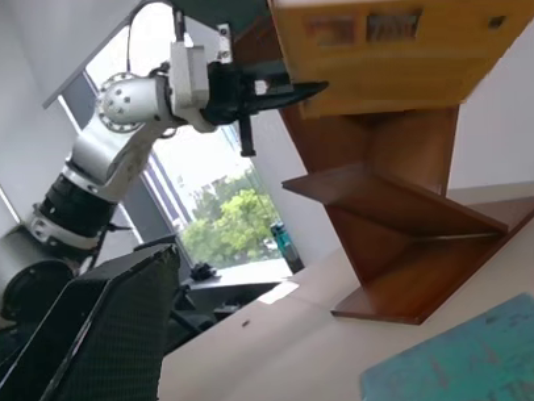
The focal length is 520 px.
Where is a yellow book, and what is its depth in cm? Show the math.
Location: (403, 28)
Opposite edges: (278, 39), (533, 17)
Span in the image = √((533 - 278)² + (39 - 17)²) = 256 px
True span ≈ 17.0 cm
Distance from the camera = focal length · true span / span in the image = 520 · 17.0 / 256 = 34.5 cm
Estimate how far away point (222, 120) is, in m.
0.46
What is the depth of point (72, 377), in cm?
6.1
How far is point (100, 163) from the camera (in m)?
0.48
